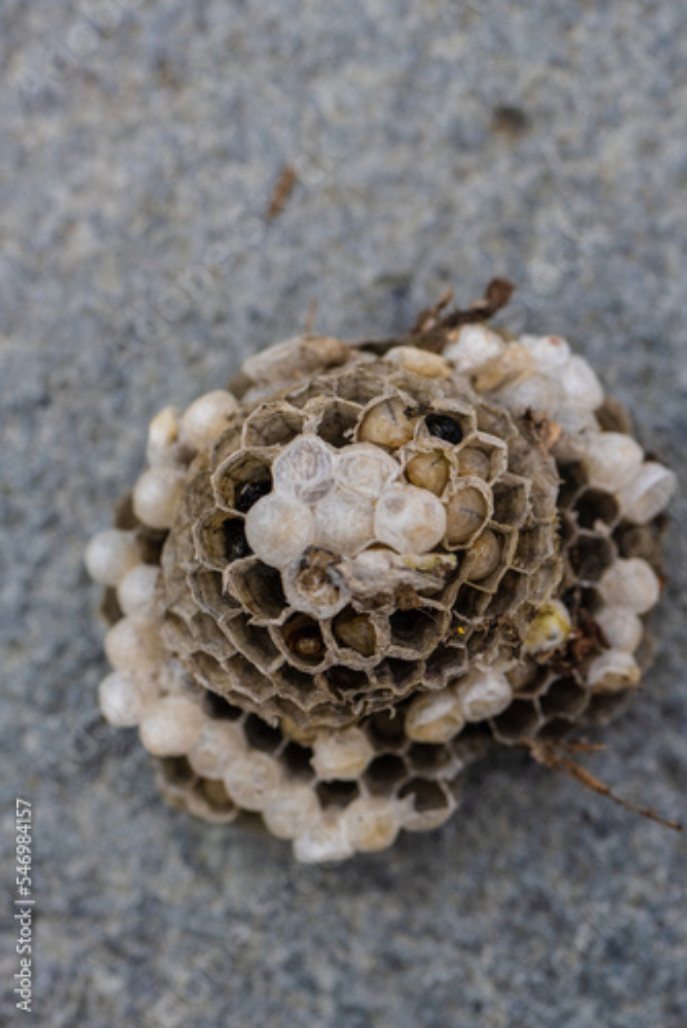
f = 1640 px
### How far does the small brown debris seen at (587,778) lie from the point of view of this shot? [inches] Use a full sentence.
The picture puts the small brown debris seen at (587,778) at a depth of 5.1 inches.

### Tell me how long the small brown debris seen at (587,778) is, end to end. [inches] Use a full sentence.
Measured along its longest side, the small brown debris seen at (587,778) is about 0.6 inches.

